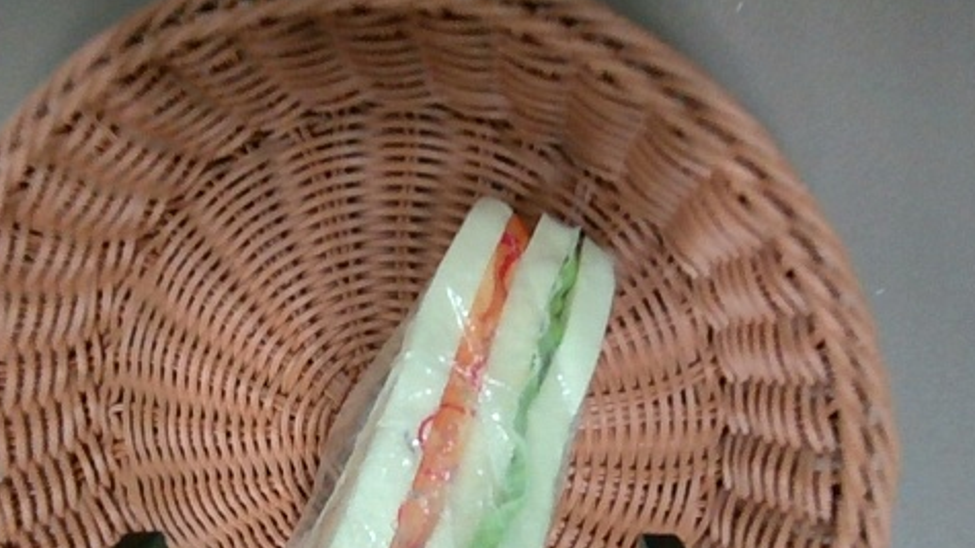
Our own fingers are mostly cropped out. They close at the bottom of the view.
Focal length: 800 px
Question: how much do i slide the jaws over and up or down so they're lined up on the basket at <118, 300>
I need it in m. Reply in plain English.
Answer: Translate 0.112 meters to the left and 0.028 meters up.

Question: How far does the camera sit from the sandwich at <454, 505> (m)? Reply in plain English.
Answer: I'd estimate 0.185 meters.

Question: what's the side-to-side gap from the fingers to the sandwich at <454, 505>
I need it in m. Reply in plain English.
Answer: 0.009 meters to the right, approximately.

